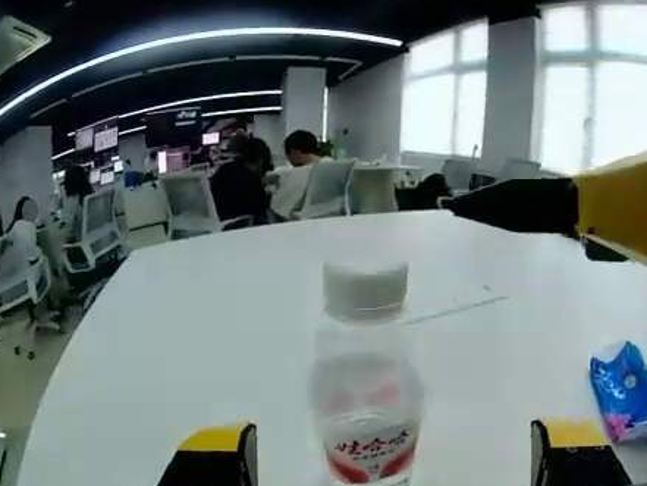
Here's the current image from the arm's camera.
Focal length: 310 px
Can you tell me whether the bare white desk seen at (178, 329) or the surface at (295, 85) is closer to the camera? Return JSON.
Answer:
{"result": "bare white desk seen at (178, 329)"}
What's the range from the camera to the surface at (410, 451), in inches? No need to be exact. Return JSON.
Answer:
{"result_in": 5}
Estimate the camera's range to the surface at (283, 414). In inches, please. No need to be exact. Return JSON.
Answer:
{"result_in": 10}
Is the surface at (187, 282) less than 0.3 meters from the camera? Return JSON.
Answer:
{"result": false}
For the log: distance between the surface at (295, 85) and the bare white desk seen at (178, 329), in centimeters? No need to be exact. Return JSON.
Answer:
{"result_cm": 585}
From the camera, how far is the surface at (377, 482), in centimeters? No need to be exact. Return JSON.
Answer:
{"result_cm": 13}
